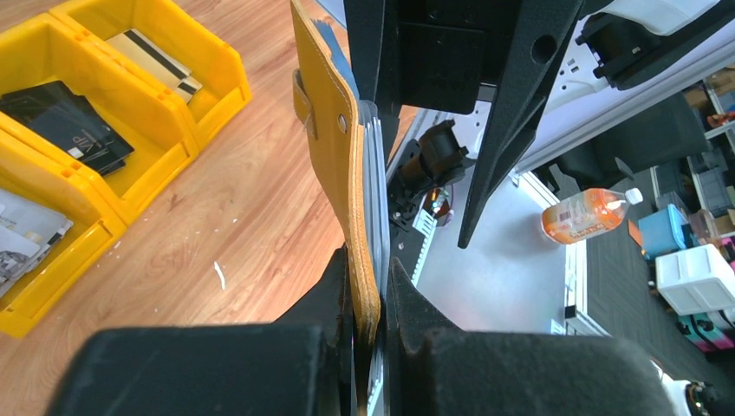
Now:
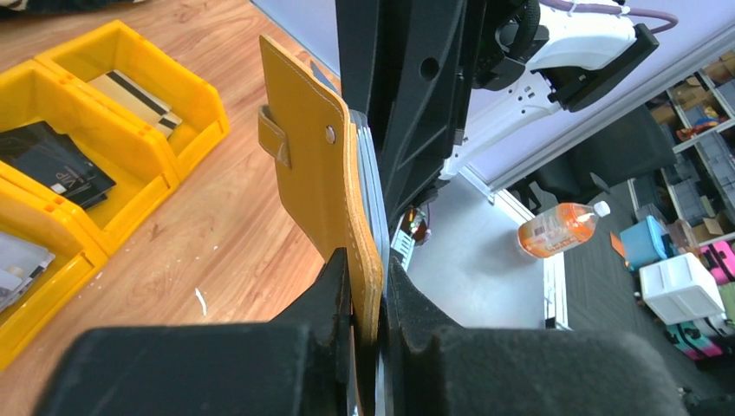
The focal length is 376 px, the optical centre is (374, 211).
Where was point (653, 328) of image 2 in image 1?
[665, 317]
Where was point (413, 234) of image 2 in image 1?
[435, 214]
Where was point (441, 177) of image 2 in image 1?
[469, 155]
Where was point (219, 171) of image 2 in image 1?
[240, 140]
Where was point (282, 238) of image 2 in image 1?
[303, 213]
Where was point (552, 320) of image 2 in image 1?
[572, 307]
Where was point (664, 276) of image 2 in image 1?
[681, 267]
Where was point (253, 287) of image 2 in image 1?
[272, 262]
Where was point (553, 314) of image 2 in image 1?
[573, 301]
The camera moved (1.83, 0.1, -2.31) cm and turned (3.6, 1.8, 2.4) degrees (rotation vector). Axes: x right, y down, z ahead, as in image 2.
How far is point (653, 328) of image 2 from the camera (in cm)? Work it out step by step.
In image 1: (665, 317)
Lens distortion: small
Corrected for the turn = (665, 317) rotated by (-3.6, -1.8, -2.4) degrees = (656, 328)
Shift in x = 656 − 653 = 3 px, too small to triangulate
Estimated depth ≈ 327.1 cm
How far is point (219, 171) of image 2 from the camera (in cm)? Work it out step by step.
In image 1: (240, 140)
Lens distortion: small
Corrected for the turn = (240, 140) rotated by (-3.6, -1.8, -2.4) degrees = (225, 169)
Shift in x = 225 − 219 = 6 px, too small to triangulate
Estimated depth ≈ 53.6 cm
